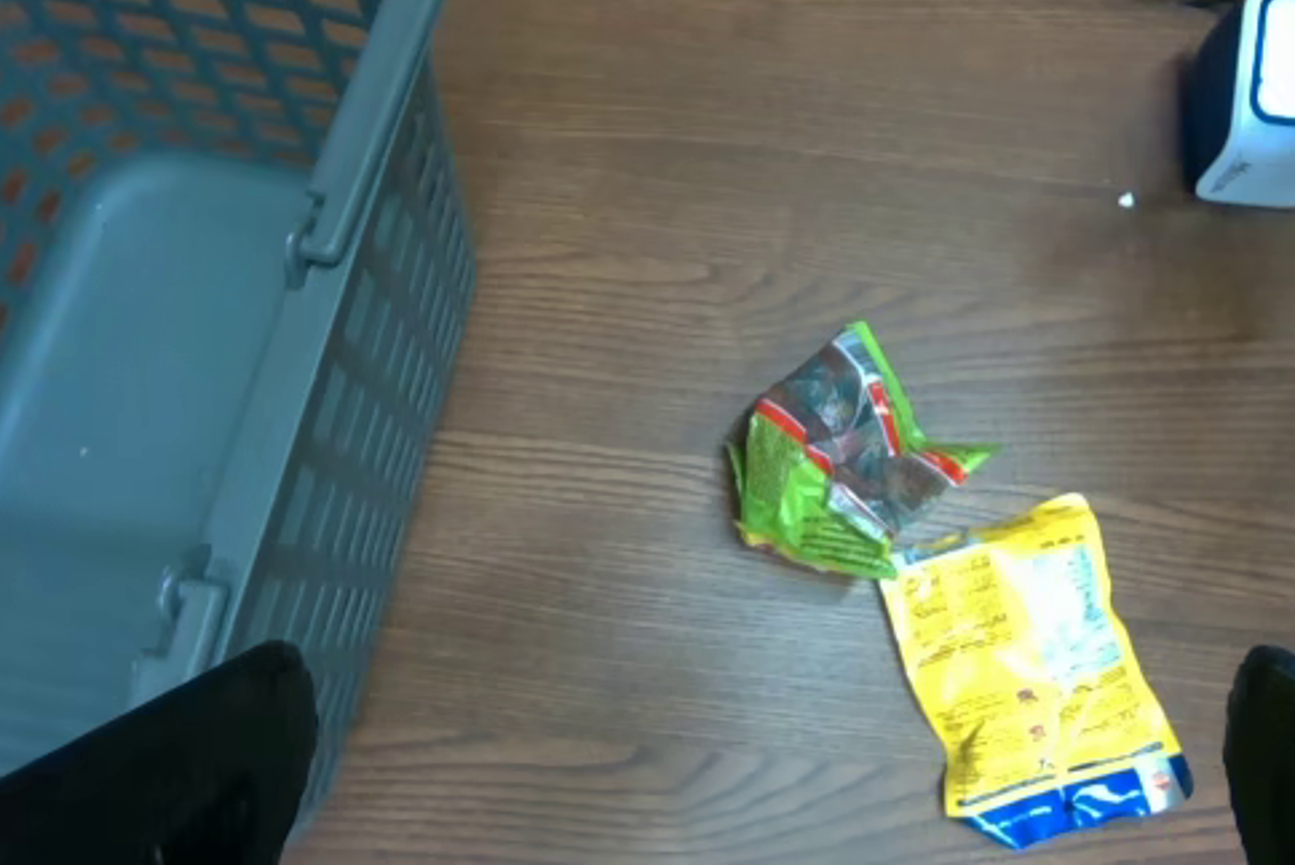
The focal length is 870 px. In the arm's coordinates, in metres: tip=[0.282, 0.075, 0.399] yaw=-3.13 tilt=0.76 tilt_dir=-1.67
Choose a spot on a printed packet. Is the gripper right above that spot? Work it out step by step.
Printed packet: pixel (1036, 700)
Spot straight below the gripper: (678, 663)
Gap right in the picture ≈ 0.197 m
Gap up in the picture ≈ -0.019 m
Picture right, in the arm's axes = (cos(yaw), sin(yaw)) = (cos(-3.13), sin(-3.13)) = (-1.000, -0.012)
Picture up, in the arm's axes = (-sin(yaw), cos(yaw)) = (0.012, -1.000)
Move = gap right × picture right + gap up × picture up = 0.197 × (-1.000, -0.012) + (-0.019) × (0.012, -1.000) = (-0.197, 0.017) m
New position = tip + move = (0.282, 0.075) + (-0.197, 0.017) = (0.085, 0.092) m
Length of the move = √((-0.197)² + 0.017²) = 0.198 m
Lined up (within 0.02 m)? 0.198 ≥ 0.02, so no
